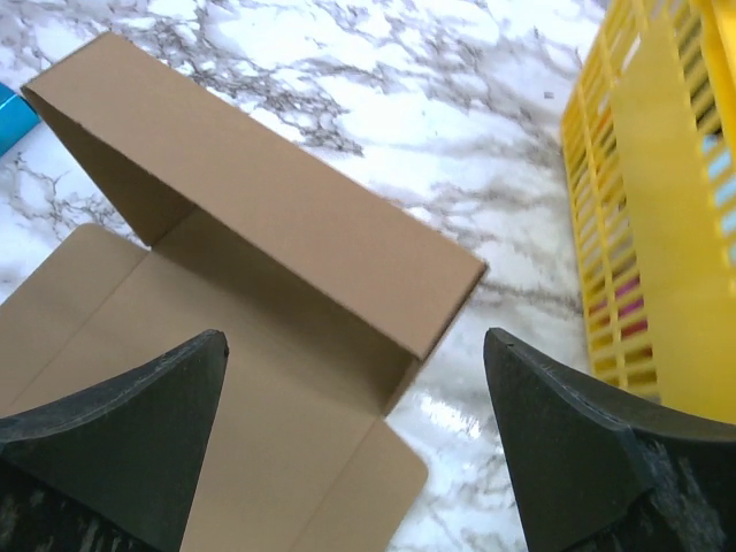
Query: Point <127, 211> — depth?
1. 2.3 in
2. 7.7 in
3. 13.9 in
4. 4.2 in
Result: 3
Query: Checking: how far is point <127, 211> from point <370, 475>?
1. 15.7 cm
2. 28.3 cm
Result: 2
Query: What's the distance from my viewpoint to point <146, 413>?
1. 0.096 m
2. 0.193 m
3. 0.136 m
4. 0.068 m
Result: 1
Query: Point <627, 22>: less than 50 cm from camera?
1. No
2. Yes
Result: 2
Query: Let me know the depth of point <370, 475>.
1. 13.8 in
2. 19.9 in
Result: 1
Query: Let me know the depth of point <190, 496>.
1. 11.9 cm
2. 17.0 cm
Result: 1
